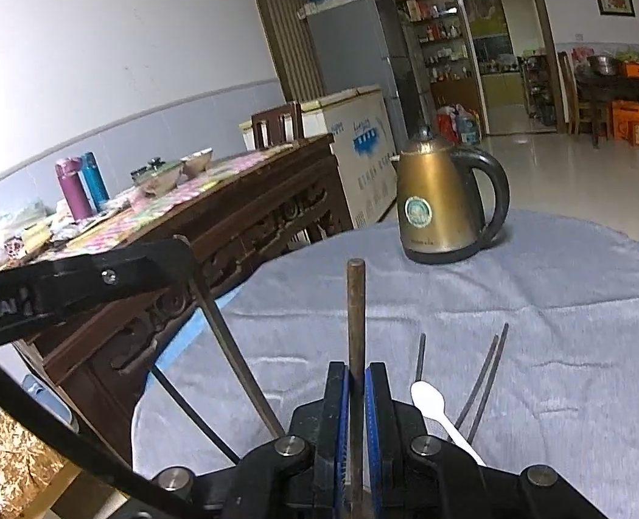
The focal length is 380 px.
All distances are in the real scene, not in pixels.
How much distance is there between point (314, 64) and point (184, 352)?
9.792ft

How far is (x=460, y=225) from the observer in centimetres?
59.8

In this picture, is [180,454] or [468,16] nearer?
[180,454]

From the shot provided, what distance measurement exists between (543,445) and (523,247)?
1.332 feet

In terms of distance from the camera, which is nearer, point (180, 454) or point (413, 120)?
point (180, 454)

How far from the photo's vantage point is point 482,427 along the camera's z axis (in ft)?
1.060

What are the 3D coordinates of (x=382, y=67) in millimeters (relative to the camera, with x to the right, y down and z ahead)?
(480, -1560, 2720)

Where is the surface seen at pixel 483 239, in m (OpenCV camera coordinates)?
(0.285, -0.037, 0.608)

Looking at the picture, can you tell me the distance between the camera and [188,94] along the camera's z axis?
6.129 ft

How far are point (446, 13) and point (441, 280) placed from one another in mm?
4671

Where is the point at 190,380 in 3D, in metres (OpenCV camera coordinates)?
(-0.202, 0.183, 0.530)

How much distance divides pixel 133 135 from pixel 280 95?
1.321 meters

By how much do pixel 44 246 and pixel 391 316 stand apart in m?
1.029

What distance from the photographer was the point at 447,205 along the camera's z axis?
589 millimetres

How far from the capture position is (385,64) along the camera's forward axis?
2.701 meters

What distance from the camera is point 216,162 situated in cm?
128.7

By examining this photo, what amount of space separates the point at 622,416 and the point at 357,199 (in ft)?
6.516

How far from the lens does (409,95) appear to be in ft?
10.127

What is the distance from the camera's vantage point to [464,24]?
3744 millimetres

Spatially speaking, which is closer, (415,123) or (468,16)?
(415,123)

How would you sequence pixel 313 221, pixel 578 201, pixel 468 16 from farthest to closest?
pixel 468 16
pixel 578 201
pixel 313 221

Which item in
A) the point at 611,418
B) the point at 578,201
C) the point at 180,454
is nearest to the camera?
the point at 611,418

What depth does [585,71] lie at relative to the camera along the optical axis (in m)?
2.918
